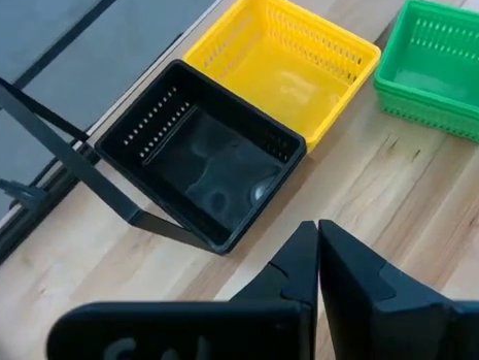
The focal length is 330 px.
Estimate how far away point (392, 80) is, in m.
0.405
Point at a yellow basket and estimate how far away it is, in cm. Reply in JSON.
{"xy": [288, 61], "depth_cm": 39.7}
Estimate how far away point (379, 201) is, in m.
0.362
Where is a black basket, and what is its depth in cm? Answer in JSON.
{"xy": [206, 154], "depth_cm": 36.1}
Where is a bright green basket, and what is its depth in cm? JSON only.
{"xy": [463, 75], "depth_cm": 39.7}
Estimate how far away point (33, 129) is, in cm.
22.5
